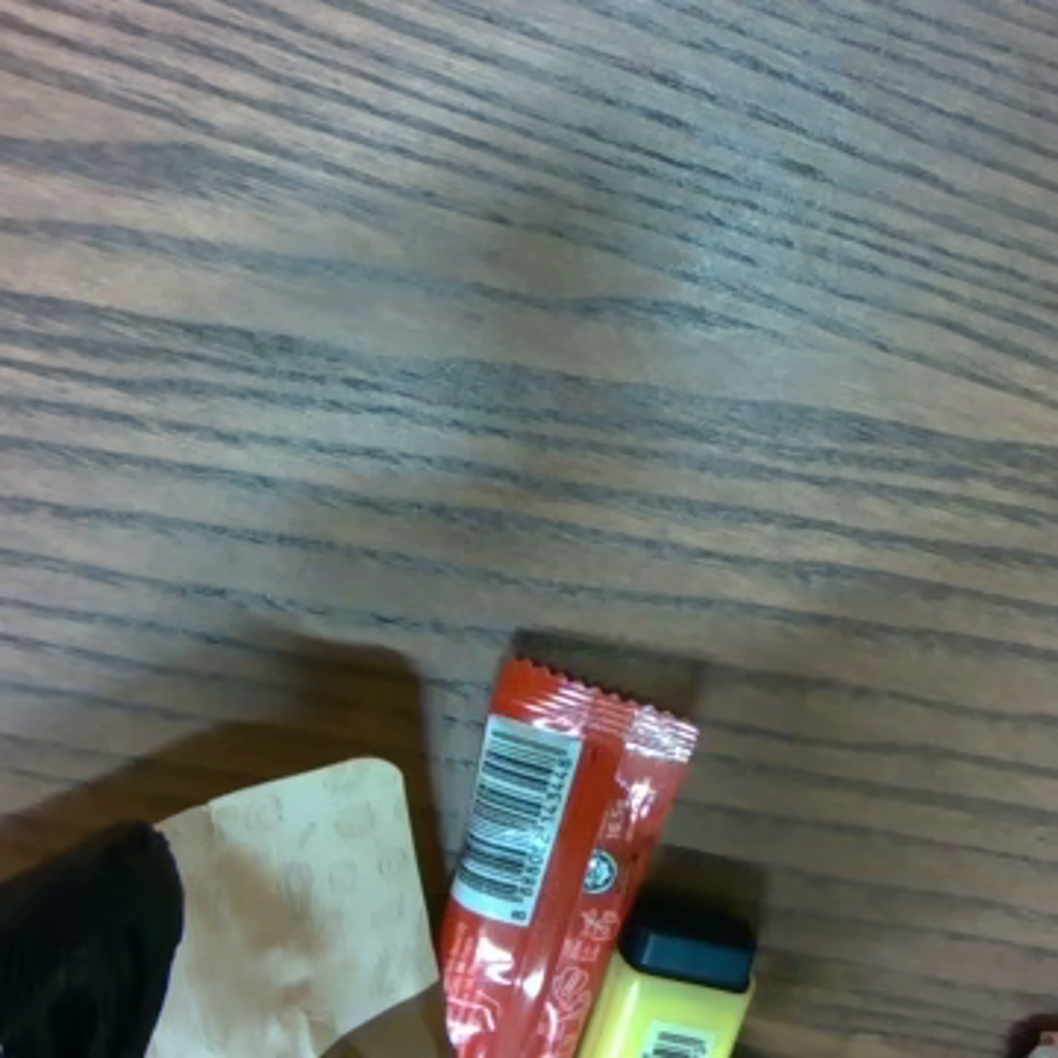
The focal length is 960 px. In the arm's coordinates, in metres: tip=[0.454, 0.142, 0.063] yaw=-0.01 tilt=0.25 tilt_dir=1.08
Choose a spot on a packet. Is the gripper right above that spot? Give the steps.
Packet: pixel (583, 750)
Spot straight below the gripper: (599, 654)
Gap right in the picture ≈ -0.003 m
Gap up in the picture ≈ -0.013 m
Picture right, in the arm's axes = (cos(yaw), sin(yaw)) = (cos(-0.01), sin(-0.01)) = (1.000, -0.010)
Picture up, in the arm's axes = (-sin(yaw), cos(yaw)) = (0.010, 1.000)
Move = gap right × picture right + gap up × picture up = -0.003 × (1.000, -0.010) + (-0.013) × (0.010, 1.000) = (-0.003, -0.013) m
Target = tip + move = (0.454, 0.142) + (-0.003, -0.013) = (0.451, 0.129) m
Distance to move = √((-0.003)² + (-0.013)²) = 0.013 m
Lined up (within 0.02 m)? 0.013 < 0.02, so yes
